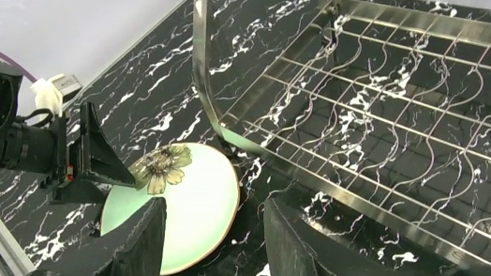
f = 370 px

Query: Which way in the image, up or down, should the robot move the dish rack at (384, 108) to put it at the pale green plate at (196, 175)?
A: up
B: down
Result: B
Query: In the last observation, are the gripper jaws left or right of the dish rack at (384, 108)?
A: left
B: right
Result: A
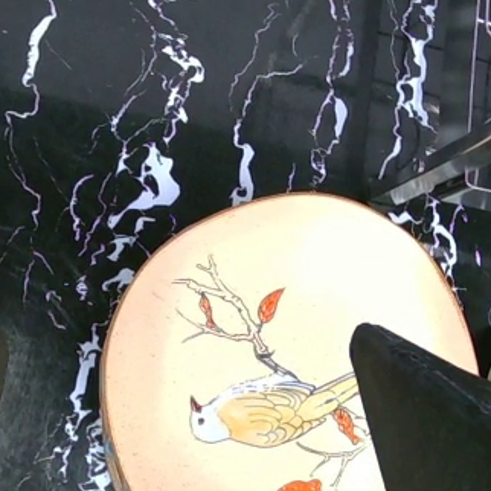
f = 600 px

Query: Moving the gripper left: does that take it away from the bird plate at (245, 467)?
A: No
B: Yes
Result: B
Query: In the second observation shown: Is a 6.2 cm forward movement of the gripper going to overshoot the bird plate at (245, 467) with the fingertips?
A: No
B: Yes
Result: B
